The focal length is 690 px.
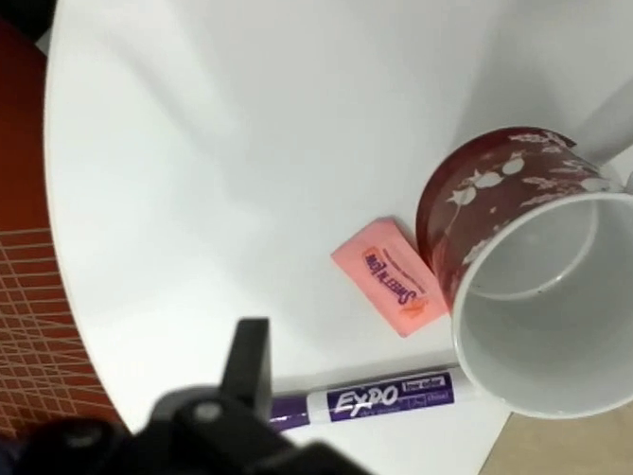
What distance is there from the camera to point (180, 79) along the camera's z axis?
0.974ft

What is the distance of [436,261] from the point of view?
286mm

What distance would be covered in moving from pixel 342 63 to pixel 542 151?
0.300 feet

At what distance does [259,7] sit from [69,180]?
0.113m

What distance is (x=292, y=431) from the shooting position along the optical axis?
0.373 metres

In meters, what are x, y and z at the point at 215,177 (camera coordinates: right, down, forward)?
(-0.046, -0.027, 0.315)

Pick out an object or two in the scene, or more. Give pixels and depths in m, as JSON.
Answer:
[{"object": "glossy dark red cylindrical mug", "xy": [565, 263], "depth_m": 0.339}, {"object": "flat brown paper napkin", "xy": [594, 451], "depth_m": 0.388}, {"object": "pink printed paper packet", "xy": [388, 277], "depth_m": 0.334}, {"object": "purple-and-white marker", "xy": [381, 398], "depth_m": 0.351}]

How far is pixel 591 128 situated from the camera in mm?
315

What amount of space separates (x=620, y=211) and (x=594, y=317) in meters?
0.048

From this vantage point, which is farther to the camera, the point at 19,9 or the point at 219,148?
the point at 19,9

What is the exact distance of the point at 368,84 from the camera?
0.302 meters

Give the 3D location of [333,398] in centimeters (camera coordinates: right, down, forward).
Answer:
(0.9, 8.4, 35.6)

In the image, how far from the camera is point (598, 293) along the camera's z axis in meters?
0.315

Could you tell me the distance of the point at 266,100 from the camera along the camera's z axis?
0.992 feet

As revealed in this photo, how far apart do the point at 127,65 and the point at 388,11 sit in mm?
111

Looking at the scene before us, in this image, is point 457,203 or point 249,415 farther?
point 457,203

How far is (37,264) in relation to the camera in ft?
2.030
